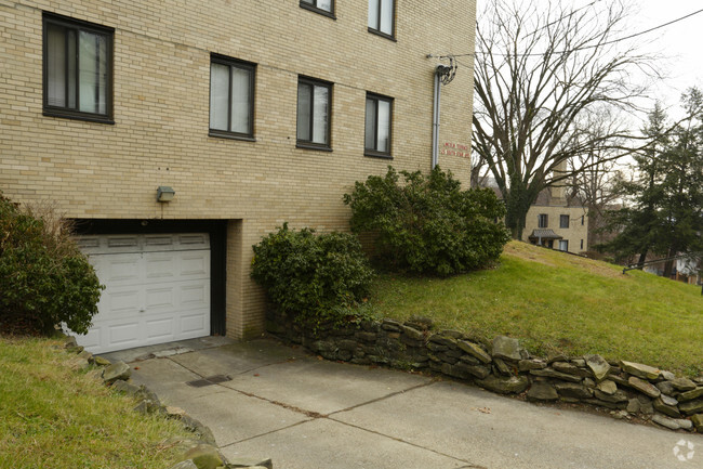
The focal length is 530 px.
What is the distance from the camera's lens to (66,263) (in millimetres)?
7258

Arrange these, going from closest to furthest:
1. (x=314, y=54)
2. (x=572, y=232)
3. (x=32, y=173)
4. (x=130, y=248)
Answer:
1. (x=32, y=173)
2. (x=130, y=248)
3. (x=314, y=54)
4. (x=572, y=232)

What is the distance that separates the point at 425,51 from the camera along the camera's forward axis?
15219 mm

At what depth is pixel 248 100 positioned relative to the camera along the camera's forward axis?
11.5 meters

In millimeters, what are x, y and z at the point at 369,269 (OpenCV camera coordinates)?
(387, 750, 11469)

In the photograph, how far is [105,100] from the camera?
9.43 m

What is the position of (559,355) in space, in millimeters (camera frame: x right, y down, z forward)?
(3274, 1905, 8320)

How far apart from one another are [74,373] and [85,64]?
5.88m

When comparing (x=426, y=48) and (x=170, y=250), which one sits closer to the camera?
(x=170, y=250)

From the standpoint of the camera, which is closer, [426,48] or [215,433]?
[215,433]

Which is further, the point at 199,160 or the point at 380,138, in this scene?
the point at 380,138

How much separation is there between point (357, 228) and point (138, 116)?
18.1ft

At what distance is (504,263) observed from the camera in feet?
43.7

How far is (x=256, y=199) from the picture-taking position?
1159 centimetres

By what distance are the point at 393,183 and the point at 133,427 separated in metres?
9.19

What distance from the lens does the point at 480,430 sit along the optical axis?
6988mm

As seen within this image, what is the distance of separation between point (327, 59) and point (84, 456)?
1067cm

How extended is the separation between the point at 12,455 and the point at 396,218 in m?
9.50

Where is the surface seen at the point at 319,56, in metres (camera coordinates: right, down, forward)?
(-0.76, -4.20, 12.54)

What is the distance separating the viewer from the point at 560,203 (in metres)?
53.5

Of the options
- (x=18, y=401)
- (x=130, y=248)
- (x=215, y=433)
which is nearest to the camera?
(x=18, y=401)

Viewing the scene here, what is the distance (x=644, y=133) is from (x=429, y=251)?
25642 millimetres

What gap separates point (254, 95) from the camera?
11.4m
